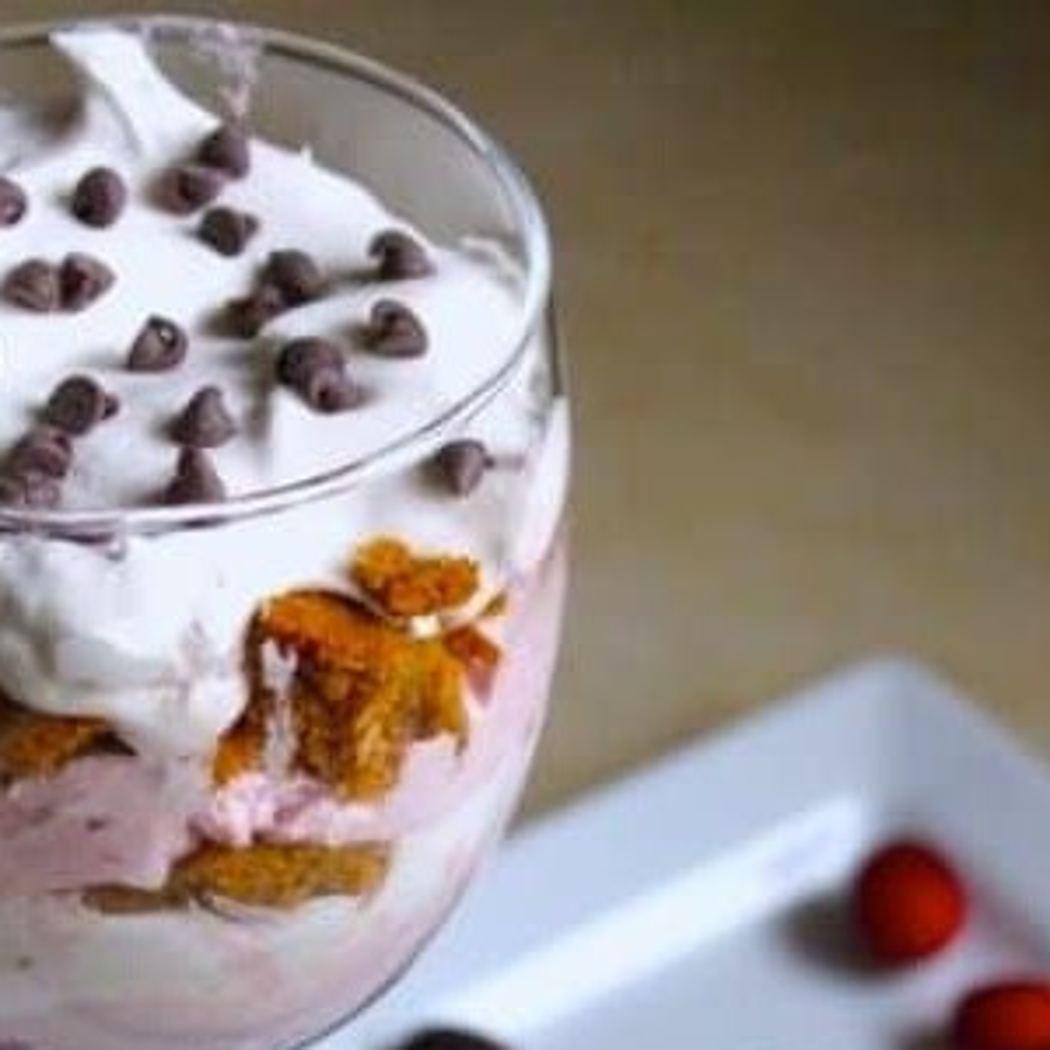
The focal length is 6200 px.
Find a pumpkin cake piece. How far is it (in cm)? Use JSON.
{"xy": [253, 876], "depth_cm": 66.4}
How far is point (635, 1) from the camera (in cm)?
105.3
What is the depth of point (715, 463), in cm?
93.5
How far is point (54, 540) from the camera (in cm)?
63.9
